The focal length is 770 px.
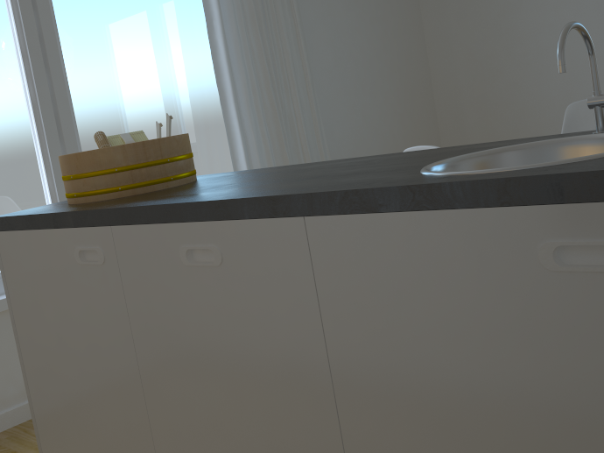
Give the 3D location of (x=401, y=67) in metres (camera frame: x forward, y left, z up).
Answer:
(5.42, -0.69, 1.12)

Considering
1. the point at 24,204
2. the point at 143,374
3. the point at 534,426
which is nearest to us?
the point at 534,426

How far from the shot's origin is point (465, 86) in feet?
18.1

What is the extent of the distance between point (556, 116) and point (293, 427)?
165 inches

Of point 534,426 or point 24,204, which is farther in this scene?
point 24,204

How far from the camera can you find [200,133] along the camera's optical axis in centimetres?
418

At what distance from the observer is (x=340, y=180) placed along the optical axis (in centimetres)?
146

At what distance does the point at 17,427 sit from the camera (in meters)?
3.25

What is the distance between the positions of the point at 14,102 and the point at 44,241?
1660 millimetres

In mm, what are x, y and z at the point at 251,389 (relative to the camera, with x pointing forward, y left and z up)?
(1544, 100, -322)

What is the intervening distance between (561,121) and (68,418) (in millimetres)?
4018

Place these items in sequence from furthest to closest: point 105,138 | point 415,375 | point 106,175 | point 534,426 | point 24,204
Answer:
point 24,204, point 105,138, point 106,175, point 415,375, point 534,426

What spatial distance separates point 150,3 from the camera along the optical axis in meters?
3.96

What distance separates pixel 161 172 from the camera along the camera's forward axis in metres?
2.07

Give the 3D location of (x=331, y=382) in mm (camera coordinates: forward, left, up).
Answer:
(1392, -51, -276)

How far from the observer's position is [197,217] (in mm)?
1541

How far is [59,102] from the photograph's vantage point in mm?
3524

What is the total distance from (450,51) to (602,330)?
187 inches

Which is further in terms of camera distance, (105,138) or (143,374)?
(105,138)

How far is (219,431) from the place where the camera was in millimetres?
1645

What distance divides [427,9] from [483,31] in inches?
18.9

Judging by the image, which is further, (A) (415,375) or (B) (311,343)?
(B) (311,343)

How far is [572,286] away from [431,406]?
0.33 meters
